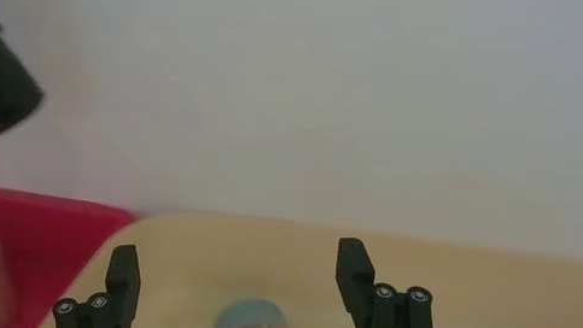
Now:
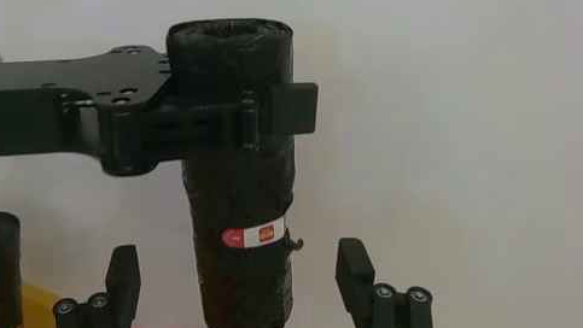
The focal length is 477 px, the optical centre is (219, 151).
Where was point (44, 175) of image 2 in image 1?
out of view
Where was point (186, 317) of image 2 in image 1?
[22, 161]
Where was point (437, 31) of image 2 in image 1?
out of view
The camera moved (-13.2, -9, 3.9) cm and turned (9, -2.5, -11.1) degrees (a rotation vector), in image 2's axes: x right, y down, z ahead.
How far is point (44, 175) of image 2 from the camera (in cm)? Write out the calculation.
Same point in image 1: out of view, so can't triangulate
Estimated depth ≈ 39.6 cm
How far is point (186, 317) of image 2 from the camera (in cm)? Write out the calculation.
Same point in image 1: (22, 161)
Lens distortion: small
Without the rotation = (22, 161) rotated by (-9, 2.5, 11.1) degrees = (39, 199)
Disparity in x = 39 − 186 = -147 px
Pixels from centre = 39 − 219 = -180 px
Depth = (focal length × move right − pixels from centre × move ahead) / disparity = (477 × (-13.2) − (-180) × 3.9) / (-147) = (-6296.4 − (-702)) / (-147) = -5594.4 / (-147) = 38.1 cm
